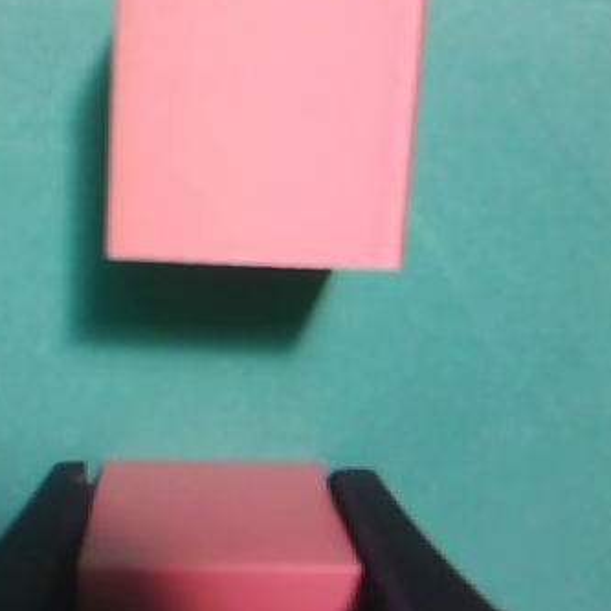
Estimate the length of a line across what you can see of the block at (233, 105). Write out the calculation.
True size ~ 3.0 cm
Endpoints: (113, 99), (415, 115)
Size in the image = sqrt((415 - 113)**2 + (115 - 99)**2) = 302 px
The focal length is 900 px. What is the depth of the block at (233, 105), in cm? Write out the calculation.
Depth = focal length * true size / size in the image = 900 * 3.0 / 302 = 8.9 cm
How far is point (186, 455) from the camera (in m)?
0.124
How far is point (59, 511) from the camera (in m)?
0.102
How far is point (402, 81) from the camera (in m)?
0.087
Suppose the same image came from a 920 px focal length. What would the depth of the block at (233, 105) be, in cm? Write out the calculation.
Depth = focal length * true size / size in the image = 920 * 3.0 / 302 = 9.1 cm
